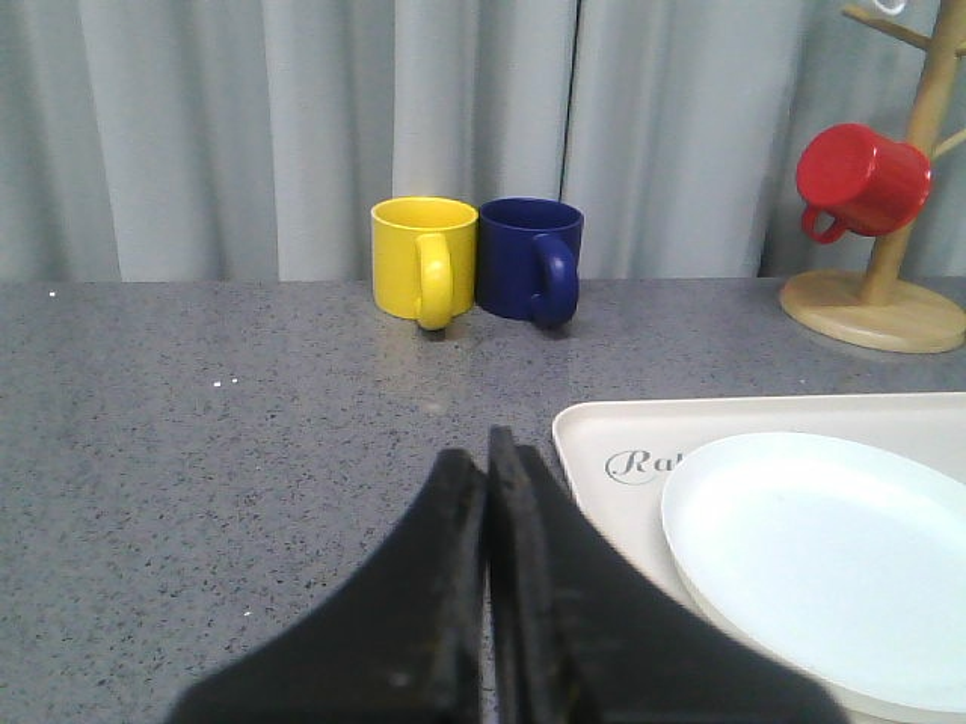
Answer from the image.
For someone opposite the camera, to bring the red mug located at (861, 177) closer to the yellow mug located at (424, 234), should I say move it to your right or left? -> right
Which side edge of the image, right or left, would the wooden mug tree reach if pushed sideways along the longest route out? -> left
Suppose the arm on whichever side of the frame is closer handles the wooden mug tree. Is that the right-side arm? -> yes
